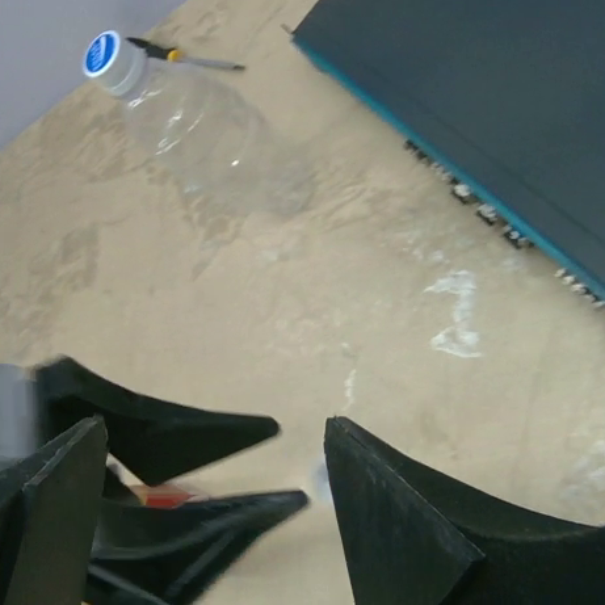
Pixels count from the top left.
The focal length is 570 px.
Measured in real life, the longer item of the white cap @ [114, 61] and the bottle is the bottle.
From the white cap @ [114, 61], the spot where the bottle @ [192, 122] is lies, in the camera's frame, 42 mm to the right, 22 mm down and 43 mm forward.
